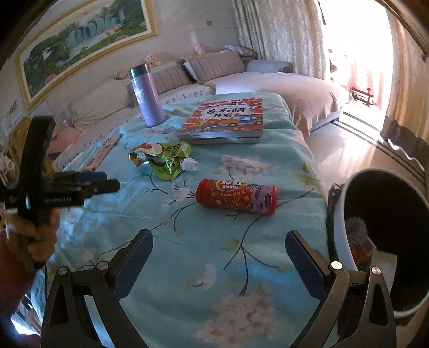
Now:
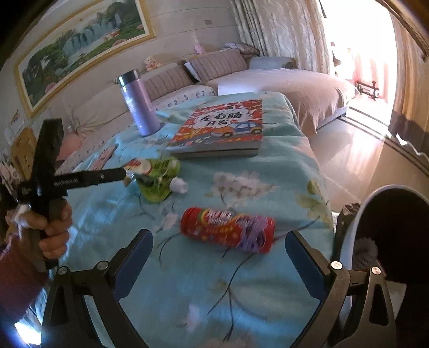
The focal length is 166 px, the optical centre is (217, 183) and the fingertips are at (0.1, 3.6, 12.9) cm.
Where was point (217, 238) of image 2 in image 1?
[230, 201]
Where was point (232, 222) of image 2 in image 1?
[243, 187]
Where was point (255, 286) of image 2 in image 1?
[265, 242]
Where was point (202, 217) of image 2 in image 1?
[217, 184]
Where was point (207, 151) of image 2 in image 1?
[215, 138]
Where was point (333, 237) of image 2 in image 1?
[326, 206]
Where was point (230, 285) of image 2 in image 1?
[242, 243]
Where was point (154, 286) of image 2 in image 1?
[169, 251]
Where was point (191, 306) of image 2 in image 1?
[207, 265]
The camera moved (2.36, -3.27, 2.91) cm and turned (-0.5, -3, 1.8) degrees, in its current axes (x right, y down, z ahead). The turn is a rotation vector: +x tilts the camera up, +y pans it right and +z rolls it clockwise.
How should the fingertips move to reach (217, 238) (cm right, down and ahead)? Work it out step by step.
In image 1: (230, 201)
Lens distortion: too large to triangulate
Estimated depth ≈ 14.4 cm
Right of the camera ≈ 0.0 cm
Down from the camera ≈ 5.0 cm
Offset = (right, down, depth) - fingertips = (0.0, 5.0, 14.4) - (0.1, 3.6, 12.9) = (-0.1, 1.4, 1.5) cm
Between the fingers? maybe
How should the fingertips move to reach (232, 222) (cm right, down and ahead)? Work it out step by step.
In image 1: (243, 187)
Lens distortion: small
With the camera's turn undone = (243, 187) rotated by (0.5, 3, -1.8) degrees = (252, 185)
Disparity in y = 185 - 222 = -37 px
Pixels from centre = 185 - 183 = 2 px
Depth = (focal length · move down - pixels from centre · move ahead) / disparity = (166 · (-3.27) - 2 · 2.91) / (-37) = (-542.82 - 5.82) / (-37) = -548.64 / (-37) = 14.8 cm
Right of the camera = (x - centre x) · depth / focal length = (232 - 217) · 14.8 / 166 = 1.3 cm
Down from the camera = (y - centre y) · depth / focal length = (222 - 183) · 14.8 / 166 = 3.5 cm
Offset = (right, down, depth) - fingertips = (1.3, 3.5, 14.8) - (0.1, 3.6, 12.9) = (1.2, -0.1, 1.9) cm
Between the fingers? no
